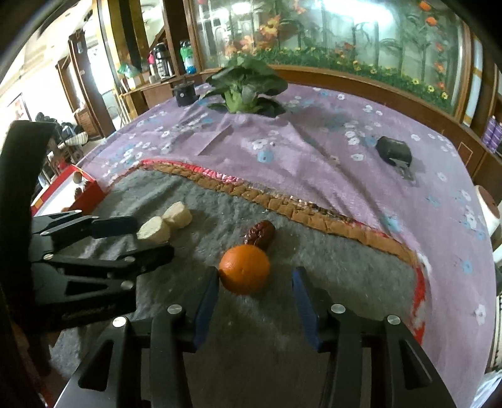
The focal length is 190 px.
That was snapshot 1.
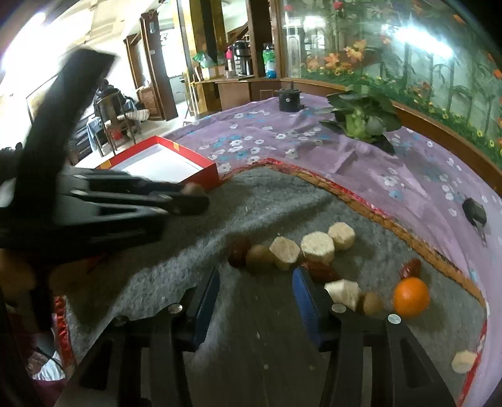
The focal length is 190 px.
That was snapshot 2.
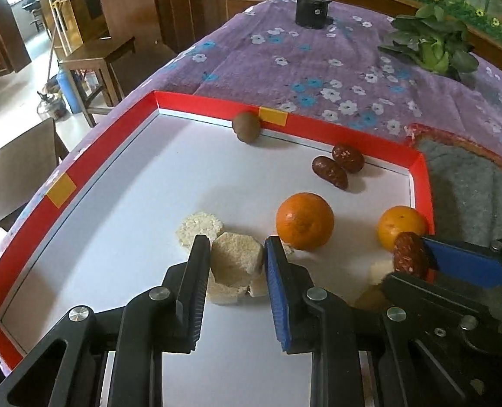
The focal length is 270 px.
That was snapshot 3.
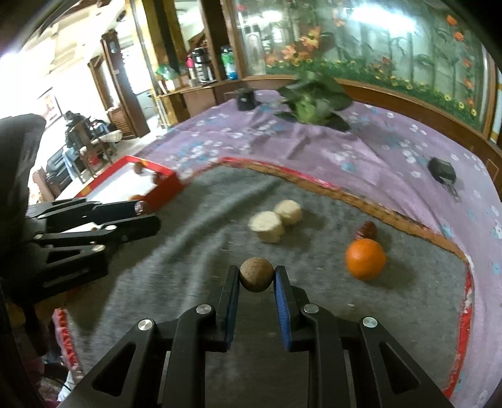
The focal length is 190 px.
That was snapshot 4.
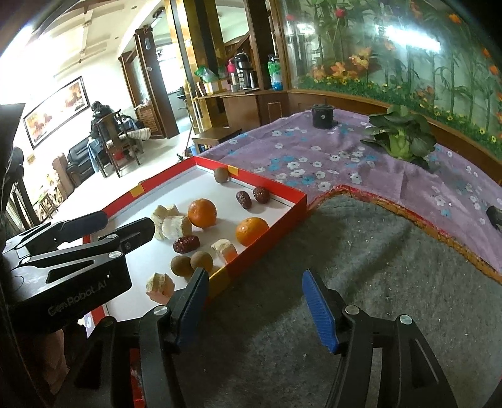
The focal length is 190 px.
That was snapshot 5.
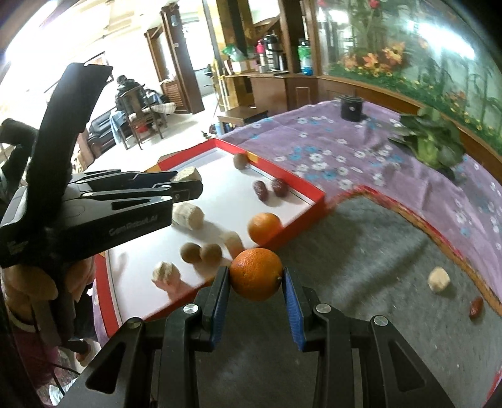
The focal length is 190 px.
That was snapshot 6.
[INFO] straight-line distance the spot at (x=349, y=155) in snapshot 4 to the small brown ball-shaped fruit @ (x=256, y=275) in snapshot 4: 23.9 centimeters
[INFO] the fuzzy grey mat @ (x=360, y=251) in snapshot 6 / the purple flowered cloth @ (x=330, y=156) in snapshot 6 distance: 18.9 centimeters
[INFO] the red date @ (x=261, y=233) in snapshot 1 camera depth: 14.5 centimeters
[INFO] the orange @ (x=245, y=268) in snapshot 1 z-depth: 11.3 centimeters
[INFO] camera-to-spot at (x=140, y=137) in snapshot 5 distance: 245.8 centimeters
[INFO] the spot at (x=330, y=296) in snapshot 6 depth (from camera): 15.3 centimeters
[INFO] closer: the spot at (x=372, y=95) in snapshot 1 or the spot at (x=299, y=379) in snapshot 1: The spot at (x=299, y=379) in snapshot 1
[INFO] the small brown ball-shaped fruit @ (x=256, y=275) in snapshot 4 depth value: 10.8 centimeters
